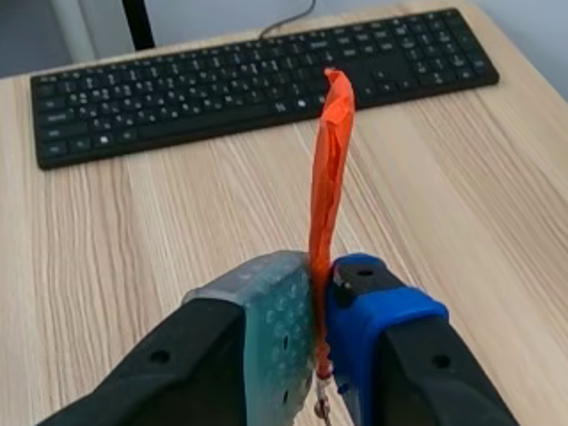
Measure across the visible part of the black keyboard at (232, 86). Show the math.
True size ≈ 41.7 cm
Endpoints: (34, 124), (475, 40)
Size in the image = √((475 - 34)² + (124 - 40)²) = 449 px
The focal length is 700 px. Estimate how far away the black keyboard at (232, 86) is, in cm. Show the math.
Distance = focal length · true size / size in the image = 700 · 41.7 / 449 = 65.0 cm
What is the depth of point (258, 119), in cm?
61.3
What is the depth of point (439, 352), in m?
0.094
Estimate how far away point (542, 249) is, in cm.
53.9
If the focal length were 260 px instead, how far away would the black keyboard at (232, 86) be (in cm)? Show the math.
Distance = focal length · true size / size in the image = 260 · 41.7 / 449 = 24.1 cm
